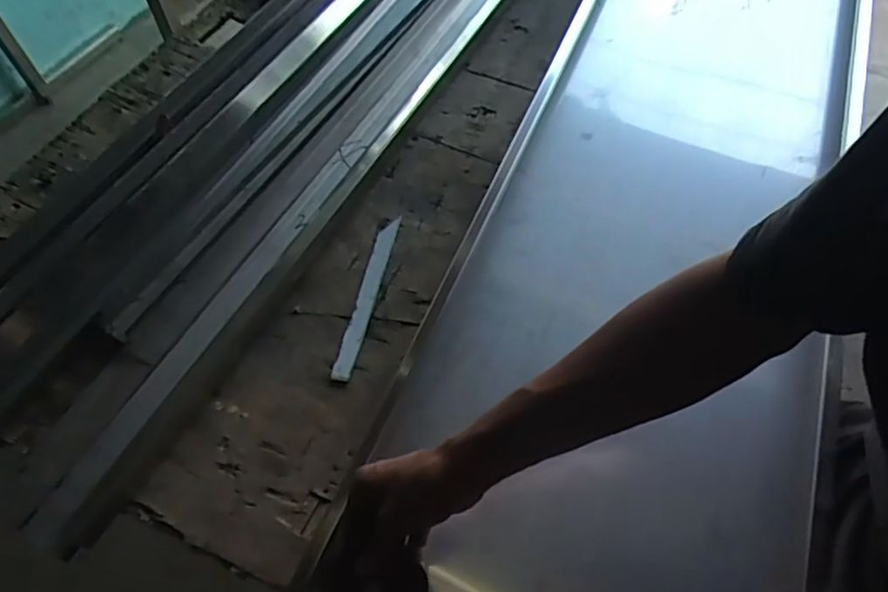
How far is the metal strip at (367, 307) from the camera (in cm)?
66.0
